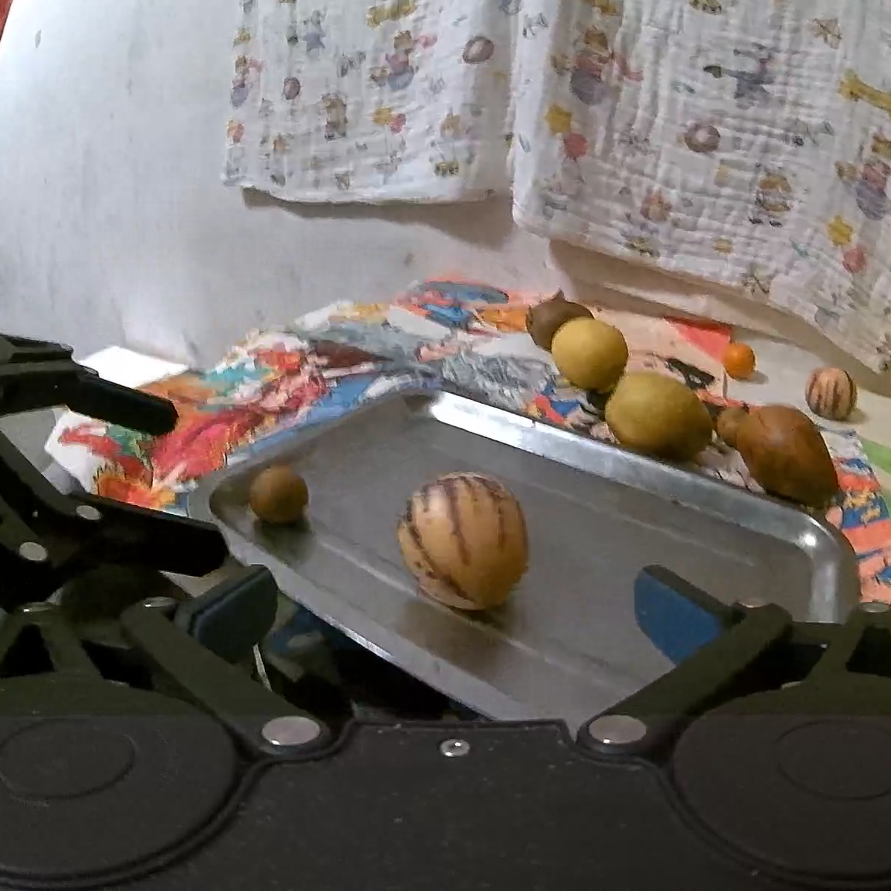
[request] If the items were listed from top to bottom as they appear in the image, would the striped melon-like fruit near (x=463, y=533) come before the yellow fruit near (x=588, y=348)?
Options: no | yes
[reply] no
[request] Turn the photo upside down with a half-turn. Is the striped melon-like fruit near (x=463, y=533) then to the left or right of the brown fruit near (x=782, y=448)?
Options: left | right
[reply] right
[request] Which of the striped melon-like fruit near (x=463, y=533) or the yellow fruit near (x=588, y=348) would a wiper moving downward from the image's top border reach sooner?
Options: the yellow fruit | the striped melon-like fruit
[reply] the yellow fruit
[request] With zero at the image's left edge, would a horizontal ruler reading at the yellow fruit near (x=588, y=348) exceed one at the brown fruit near (x=782, y=448)?
Options: yes | no
[reply] no
[request] In normalised coordinates running from -1 at the right edge to +1 at the left edge, is the yellow fruit near (x=588, y=348)'s horizontal coordinate negative or positive?
Options: negative | positive
[reply] negative
